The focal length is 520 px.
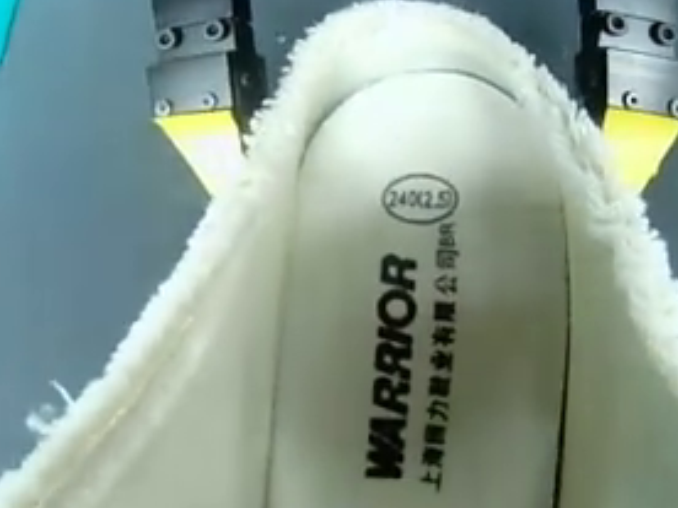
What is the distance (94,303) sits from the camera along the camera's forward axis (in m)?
0.171

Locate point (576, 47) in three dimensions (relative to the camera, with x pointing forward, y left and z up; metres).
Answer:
(0.142, -0.072, 0.068)

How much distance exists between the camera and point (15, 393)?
175 mm

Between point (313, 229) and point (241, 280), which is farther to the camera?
point (313, 229)

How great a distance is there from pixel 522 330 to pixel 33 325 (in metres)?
0.175

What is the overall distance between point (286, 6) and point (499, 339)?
140mm

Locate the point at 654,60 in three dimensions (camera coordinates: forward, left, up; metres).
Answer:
(0.091, -0.066, 0.046)

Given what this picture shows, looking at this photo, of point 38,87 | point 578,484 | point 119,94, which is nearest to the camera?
point 578,484

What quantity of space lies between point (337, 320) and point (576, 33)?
11.9cm

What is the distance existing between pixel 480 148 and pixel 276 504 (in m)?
0.097

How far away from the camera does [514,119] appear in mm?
111

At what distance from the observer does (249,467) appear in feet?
0.360

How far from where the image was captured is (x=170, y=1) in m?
0.109

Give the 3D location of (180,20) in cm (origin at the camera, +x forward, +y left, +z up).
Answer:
(11.0, 3.5, 5.7)

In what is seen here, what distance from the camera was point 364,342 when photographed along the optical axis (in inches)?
4.57

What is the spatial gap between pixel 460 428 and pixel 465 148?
2.46 inches

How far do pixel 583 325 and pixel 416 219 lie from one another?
0.043 meters

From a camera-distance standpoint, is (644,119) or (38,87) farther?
(38,87)

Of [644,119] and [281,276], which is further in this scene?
[281,276]

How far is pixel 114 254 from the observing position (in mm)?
172

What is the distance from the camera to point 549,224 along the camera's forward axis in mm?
108

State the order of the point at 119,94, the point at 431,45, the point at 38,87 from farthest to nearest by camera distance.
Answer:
1. the point at 38,87
2. the point at 119,94
3. the point at 431,45

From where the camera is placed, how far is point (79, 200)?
18.4 cm
